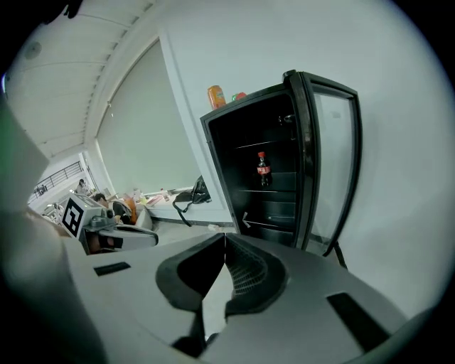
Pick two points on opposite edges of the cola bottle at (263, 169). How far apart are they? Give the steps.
Real size ≈ 16.5 cm
Edges: (261, 152), (266, 186)
Size in the image = √((266 − 261)² + (186 − 152)²) = 34 px
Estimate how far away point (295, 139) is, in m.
0.350
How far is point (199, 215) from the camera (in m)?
1.290
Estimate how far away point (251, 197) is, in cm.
74.4
